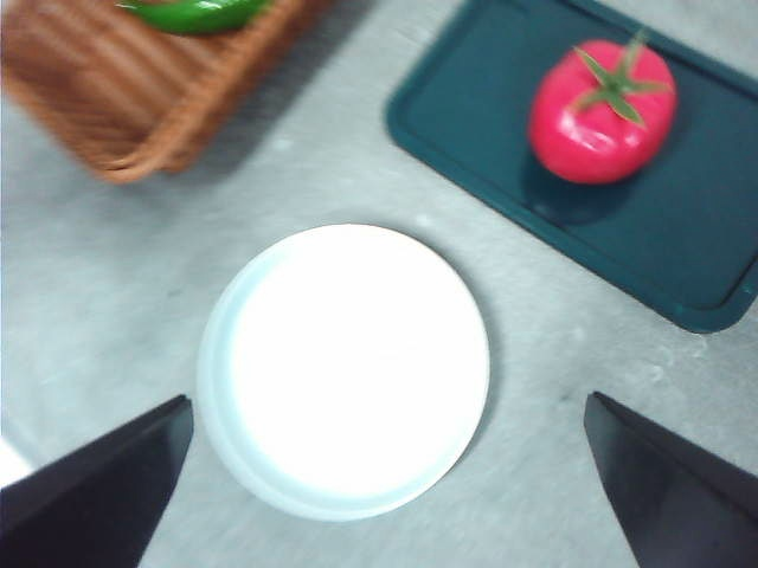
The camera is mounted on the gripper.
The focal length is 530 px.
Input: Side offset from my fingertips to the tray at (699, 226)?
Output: 19.3 cm right, roughly.
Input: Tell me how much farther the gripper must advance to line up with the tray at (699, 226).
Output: About 21.9 cm.
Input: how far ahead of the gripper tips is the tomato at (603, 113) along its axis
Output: About 20.1 cm, forward only.
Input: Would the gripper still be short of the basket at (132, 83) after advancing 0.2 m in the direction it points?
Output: Yes.
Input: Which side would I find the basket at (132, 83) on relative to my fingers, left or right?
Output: Easy: left.
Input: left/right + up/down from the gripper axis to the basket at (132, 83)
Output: Shift 20.5 cm left and 6.5 cm up.
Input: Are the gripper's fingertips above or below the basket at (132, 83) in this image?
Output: In the image, the gripper's fingertips are below the basket at (132, 83).
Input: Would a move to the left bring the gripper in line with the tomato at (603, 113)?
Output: No.
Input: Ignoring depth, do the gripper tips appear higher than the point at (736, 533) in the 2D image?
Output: Yes.
